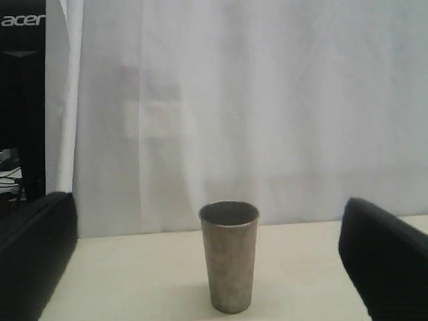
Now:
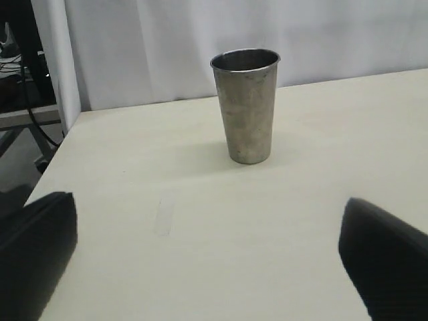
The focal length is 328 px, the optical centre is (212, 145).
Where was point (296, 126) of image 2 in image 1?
[276, 270]
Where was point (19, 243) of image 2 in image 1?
on the gripper
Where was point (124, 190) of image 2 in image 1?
out of view
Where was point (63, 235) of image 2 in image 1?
on the gripper
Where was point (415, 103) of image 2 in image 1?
hidden
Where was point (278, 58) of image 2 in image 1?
[258, 214]
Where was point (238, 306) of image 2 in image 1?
out of view
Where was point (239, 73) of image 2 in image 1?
[223, 228]
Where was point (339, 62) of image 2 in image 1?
[314, 206]
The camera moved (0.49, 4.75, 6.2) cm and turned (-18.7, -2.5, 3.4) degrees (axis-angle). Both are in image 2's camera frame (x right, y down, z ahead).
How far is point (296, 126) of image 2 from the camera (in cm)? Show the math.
Same point in image 1: (276, 270)
Lens distortion: small
Corrected for the turn = (276, 270) rotated by (18.7, 2.5, -3.4) degrees = (290, 154)
Shift in y = 154 - 126 = 28 px
Pixels from centre = 154 - 145 = 9 px
Depth = (focal length * move down - pixels from centre * move ahead) / shift = (328 * 4.75 - 9 * 6.2) / 28 = (1558 - 55.8) / 28 = 1502.2 / 28 = 53.6 cm
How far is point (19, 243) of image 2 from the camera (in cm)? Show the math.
Same point in image 1: it moves with the camera, so can't triangulate
Estimated depth ≈ 7.6 cm
